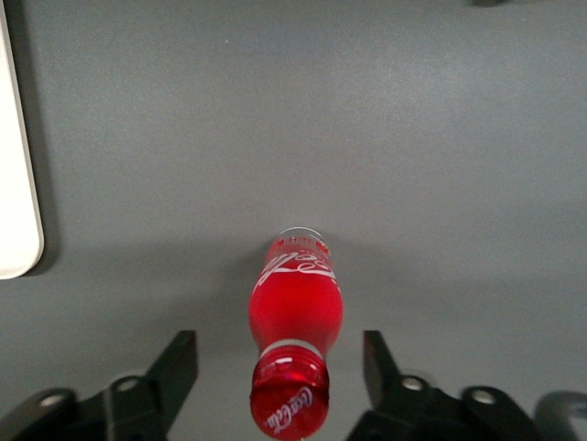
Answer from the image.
### Give me the depth of the coke bottle. I need it in metres.
roughly 0.157 m

### Estimate how far the spot at (537, 138) lies from the spot at (546, 177) in the physical scene. I need it in metres.
roughly 0.033 m

### Looking from the camera, how much further away is the spot at (61, 286) than the spot at (261, 418) in metres?
roughly 0.174 m

